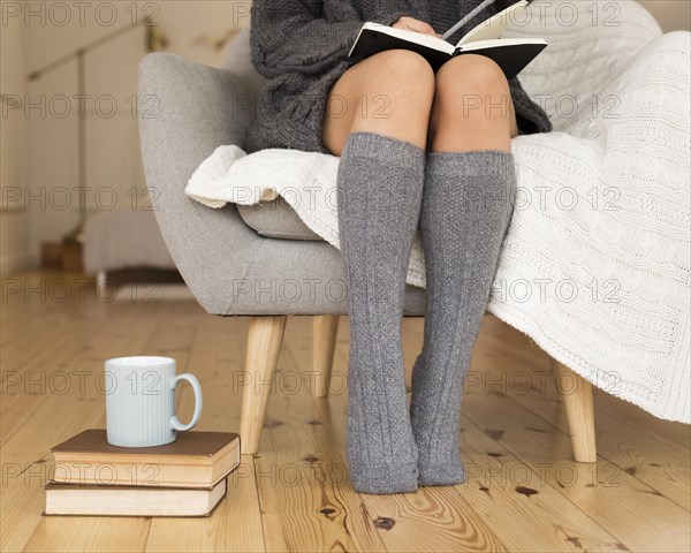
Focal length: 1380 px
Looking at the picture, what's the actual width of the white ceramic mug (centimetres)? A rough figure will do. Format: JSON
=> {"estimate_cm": 10}
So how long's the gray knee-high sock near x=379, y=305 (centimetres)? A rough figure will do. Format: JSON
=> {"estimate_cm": 41}
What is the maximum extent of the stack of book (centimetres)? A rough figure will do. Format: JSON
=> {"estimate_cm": 21}
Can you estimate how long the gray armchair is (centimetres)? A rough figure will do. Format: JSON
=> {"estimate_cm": 77}
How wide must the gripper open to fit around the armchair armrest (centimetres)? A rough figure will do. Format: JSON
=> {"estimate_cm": 13}
